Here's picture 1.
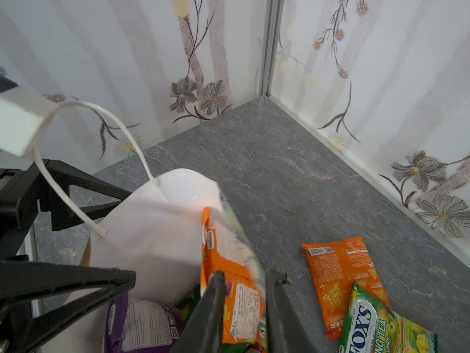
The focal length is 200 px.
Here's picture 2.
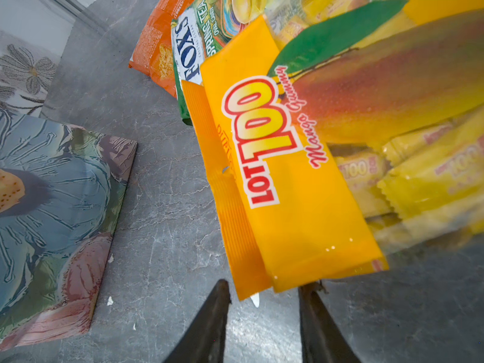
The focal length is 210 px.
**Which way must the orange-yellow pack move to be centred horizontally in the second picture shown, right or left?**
Left

